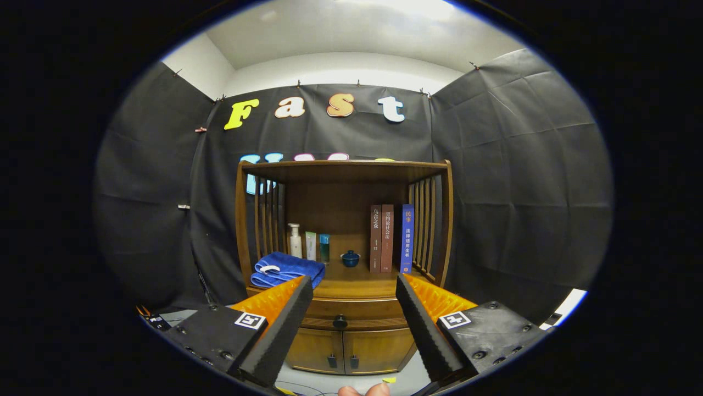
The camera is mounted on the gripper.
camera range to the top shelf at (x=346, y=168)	17.2 inches
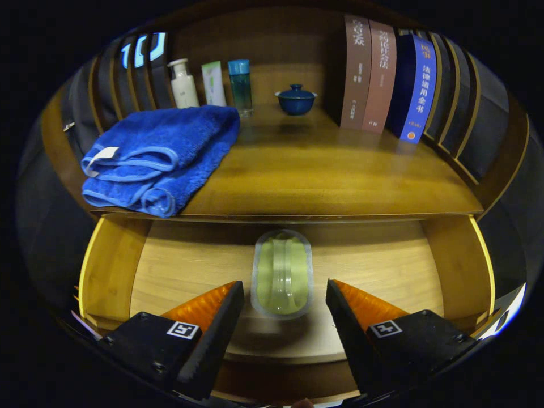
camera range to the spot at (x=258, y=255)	9.2 inches
